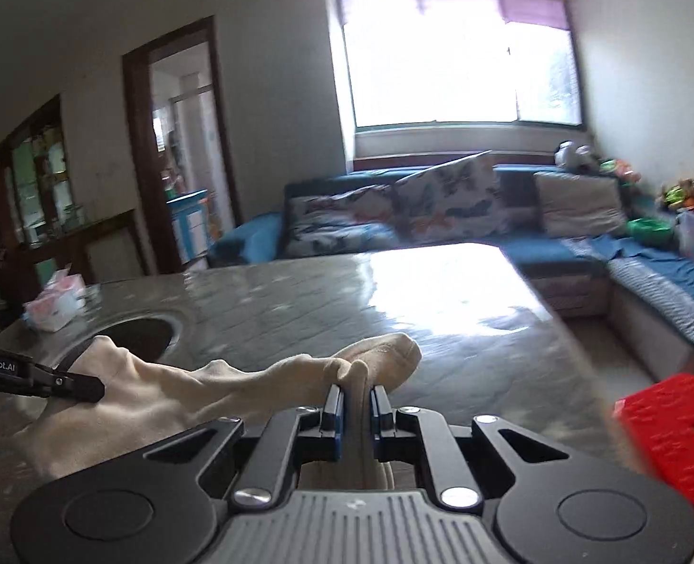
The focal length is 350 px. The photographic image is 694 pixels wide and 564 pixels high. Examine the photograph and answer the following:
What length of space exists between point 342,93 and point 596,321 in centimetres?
204.4

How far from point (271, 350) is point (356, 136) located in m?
2.590

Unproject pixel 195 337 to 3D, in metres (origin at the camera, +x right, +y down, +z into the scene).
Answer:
(-0.206, 0.072, 0.443)

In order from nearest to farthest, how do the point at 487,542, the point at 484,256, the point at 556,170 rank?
the point at 487,542 < the point at 484,256 < the point at 556,170

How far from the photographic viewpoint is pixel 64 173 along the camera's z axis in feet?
7.578

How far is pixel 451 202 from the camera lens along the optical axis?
1.898 meters

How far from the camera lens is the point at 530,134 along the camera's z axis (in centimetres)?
244.2

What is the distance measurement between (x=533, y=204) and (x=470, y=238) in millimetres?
534

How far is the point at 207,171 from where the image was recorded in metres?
4.197

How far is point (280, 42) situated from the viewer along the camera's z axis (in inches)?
73.68

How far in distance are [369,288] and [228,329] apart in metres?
0.209

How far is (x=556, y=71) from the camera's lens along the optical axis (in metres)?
2.271

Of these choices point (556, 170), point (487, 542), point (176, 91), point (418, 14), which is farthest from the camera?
point (176, 91)

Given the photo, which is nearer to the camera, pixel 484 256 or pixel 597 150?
pixel 484 256

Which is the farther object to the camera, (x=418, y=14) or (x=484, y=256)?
(x=418, y=14)

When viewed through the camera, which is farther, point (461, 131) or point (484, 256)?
point (461, 131)

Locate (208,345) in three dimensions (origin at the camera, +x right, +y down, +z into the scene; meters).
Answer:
(-0.173, 0.078, 0.415)

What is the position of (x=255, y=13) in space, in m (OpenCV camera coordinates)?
(-0.606, -1.791, 1.784)

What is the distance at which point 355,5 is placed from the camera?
7.548 ft

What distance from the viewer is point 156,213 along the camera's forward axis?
2477 millimetres

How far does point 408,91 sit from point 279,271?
256.2 cm

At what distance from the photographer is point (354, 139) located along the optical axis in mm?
2658

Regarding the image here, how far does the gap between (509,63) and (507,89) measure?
250 mm
